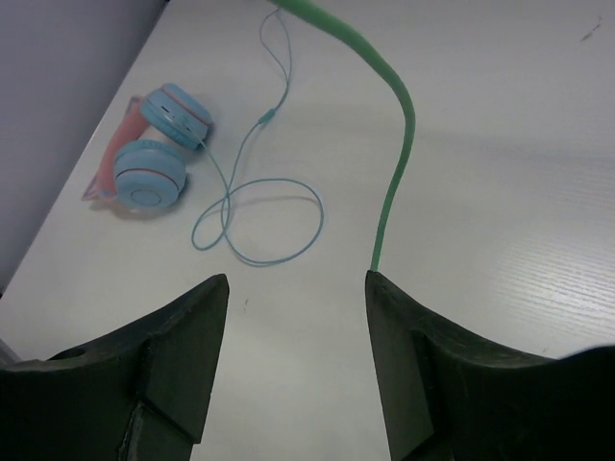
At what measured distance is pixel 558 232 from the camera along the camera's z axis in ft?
0.90

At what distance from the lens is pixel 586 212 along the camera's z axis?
0.885ft

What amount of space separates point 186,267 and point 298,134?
19.2 cm

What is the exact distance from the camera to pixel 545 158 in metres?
0.30

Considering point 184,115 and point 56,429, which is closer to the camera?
point 56,429

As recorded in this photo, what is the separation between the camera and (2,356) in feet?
1.69

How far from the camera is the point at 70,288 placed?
19.72 inches

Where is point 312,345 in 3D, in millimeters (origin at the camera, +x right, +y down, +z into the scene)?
(3, 96, 324)

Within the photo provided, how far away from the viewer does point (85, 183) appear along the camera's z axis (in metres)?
0.57

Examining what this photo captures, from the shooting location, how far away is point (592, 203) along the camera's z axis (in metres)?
0.27

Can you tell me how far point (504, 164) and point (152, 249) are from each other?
1.267 ft

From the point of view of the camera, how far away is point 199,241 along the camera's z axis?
427mm

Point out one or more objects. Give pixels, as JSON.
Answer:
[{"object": "thin green cable", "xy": [409, 125]}]

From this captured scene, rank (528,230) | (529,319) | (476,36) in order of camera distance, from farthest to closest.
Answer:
(476,36)
(528,230)
(529,319)

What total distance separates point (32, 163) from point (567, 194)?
0.73 meters

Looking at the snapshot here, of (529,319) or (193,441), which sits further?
(529,319)

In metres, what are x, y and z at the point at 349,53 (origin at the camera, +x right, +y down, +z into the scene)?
(0.046, -0.206, 0.431)

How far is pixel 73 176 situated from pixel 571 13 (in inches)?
26.38
